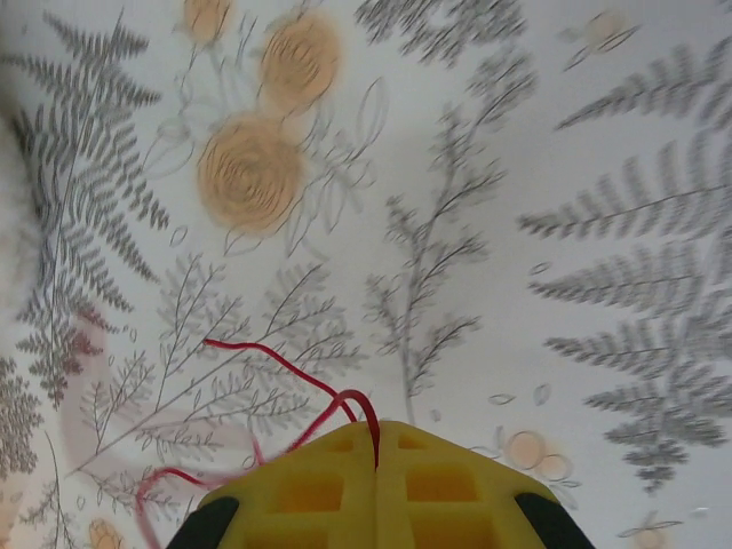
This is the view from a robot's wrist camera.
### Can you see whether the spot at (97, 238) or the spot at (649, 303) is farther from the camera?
spot at (97, 238)

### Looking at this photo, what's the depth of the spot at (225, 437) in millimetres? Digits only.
171

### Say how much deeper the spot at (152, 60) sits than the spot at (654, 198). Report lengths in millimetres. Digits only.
37

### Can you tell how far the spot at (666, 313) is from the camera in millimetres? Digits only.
125

